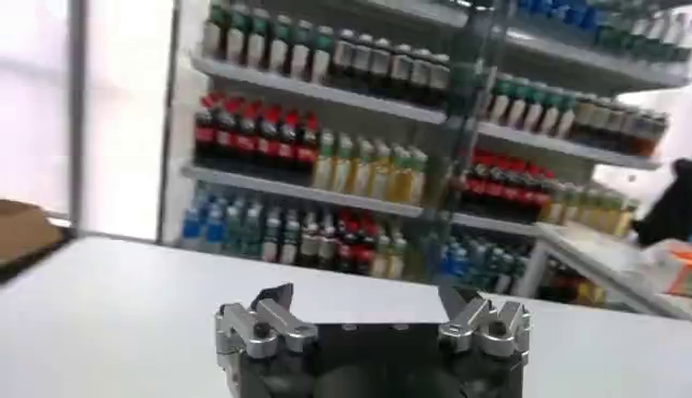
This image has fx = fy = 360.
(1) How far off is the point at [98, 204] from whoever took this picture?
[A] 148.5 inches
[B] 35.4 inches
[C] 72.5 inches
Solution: C
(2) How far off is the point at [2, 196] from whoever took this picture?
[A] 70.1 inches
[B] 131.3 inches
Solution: A
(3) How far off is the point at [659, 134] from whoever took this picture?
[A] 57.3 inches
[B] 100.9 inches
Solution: A
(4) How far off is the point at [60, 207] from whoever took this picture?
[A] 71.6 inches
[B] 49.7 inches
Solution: A
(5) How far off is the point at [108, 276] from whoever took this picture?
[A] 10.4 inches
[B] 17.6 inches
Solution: B
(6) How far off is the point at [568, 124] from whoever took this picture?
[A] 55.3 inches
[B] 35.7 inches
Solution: A
